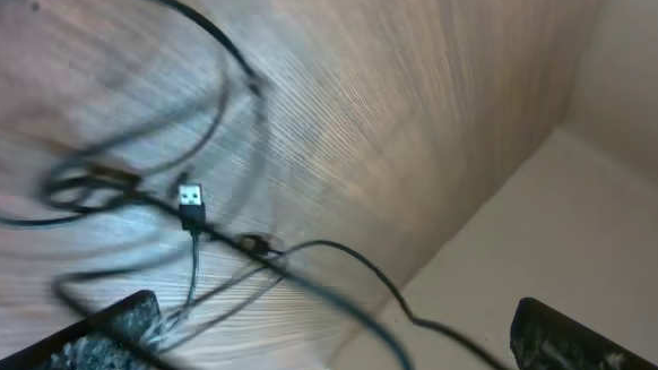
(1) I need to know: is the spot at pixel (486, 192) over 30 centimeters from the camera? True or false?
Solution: true
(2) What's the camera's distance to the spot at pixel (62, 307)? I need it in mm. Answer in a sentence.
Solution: From where the picture was taken, the spot at pixel (62, 307) is about 224 millimeters away.
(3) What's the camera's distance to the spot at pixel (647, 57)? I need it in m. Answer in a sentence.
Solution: The range from the camera to the spot at pixel (647, 57) is 0.481 meters.
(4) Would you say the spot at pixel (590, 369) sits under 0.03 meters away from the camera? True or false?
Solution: false
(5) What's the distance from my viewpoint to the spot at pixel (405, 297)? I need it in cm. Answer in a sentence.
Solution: The spot at pixel (405, 297) appears at a camera distance of 85.4 centimeters.
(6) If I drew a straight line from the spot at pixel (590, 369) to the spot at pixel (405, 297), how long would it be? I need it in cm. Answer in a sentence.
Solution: Measured in 3D, the distance from the spot at pixel (590, 369) to the spot at pixel (405, 297) is 83.1 centimeters.
